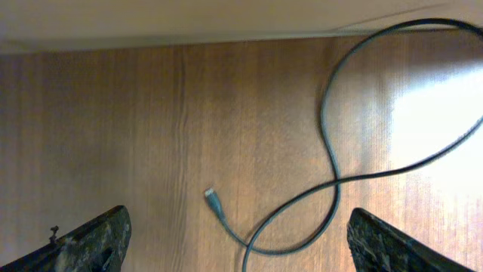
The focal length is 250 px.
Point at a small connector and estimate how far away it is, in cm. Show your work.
Pixel: (212, 199)
Opposite edges: (208, 190), (221, 220)
Size in pixels = √((221 - 208)² + (220 - 190)²) = 33 px
Actual size ≈ 4.7 cm
Distance = focal length · actual size / size in pixels = 250 · 4.7 / 33 = 35.6 cm
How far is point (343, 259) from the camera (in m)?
0.32
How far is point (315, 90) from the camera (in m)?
0.33
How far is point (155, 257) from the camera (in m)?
0.38
